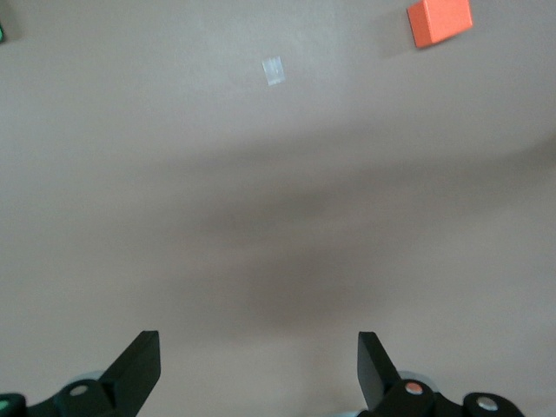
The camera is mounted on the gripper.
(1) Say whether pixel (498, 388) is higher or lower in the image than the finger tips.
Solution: lower
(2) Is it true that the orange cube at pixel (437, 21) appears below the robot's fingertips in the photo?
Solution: no
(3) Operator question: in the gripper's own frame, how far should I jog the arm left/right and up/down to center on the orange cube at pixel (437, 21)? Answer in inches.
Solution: 7.5 in right, 10.4 in up
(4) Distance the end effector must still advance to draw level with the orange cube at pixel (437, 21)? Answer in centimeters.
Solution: approx. 24.7 cm
